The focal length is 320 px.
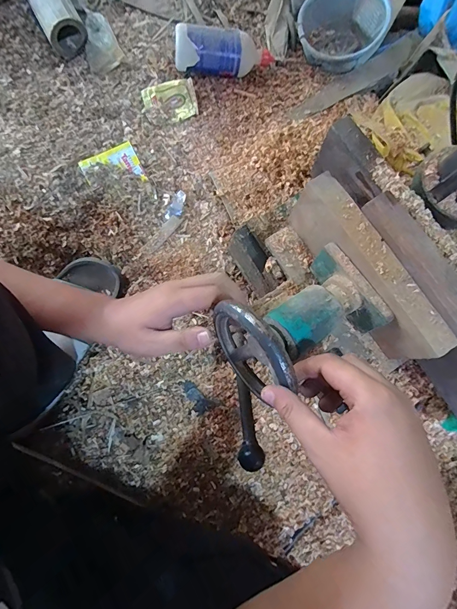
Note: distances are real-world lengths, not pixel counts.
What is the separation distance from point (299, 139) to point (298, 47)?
1.212 ft

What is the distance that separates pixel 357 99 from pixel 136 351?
641 millimetres

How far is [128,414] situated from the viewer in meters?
0.508

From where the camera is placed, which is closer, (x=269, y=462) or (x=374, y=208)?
(x=374, y=208)

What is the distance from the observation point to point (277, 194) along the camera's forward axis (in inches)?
20.47

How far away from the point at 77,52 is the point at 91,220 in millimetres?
377

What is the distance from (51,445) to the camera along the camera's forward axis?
491mm

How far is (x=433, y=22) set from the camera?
2.043 ft

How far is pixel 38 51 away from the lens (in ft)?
2.187

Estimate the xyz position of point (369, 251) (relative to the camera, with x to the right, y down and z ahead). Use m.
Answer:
(0.138, -0.052, 0.317)

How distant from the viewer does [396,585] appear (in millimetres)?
177

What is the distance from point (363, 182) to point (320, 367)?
214 millimetres

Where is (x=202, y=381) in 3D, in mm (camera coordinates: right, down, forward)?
(-43, 126, 532)

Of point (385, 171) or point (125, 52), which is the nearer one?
point (385, 171)

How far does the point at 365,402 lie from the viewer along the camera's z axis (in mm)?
220

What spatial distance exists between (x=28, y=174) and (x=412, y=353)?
2.200ft

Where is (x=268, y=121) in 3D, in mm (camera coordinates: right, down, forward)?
(77, -357, 632)

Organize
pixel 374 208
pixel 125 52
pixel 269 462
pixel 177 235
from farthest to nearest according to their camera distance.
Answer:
pixel 125 52 → pixel 177 235 → pixel 269 462 → pixel 374 208

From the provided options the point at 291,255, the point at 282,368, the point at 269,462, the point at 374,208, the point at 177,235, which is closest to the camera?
the point at 282,368

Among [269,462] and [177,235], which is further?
[177,235]

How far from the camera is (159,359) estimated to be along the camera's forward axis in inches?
20.99

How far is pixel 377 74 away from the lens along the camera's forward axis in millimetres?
655

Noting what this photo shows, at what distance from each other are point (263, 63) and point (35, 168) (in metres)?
0.492
